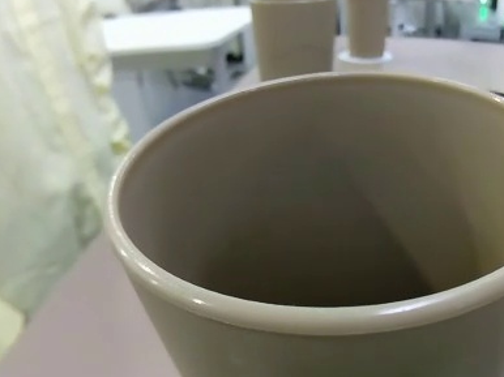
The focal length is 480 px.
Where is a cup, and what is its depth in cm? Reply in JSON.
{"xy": [295, 24], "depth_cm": 40.7}
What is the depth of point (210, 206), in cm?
11.1
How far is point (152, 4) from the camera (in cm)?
324.5
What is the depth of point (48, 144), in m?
0.526
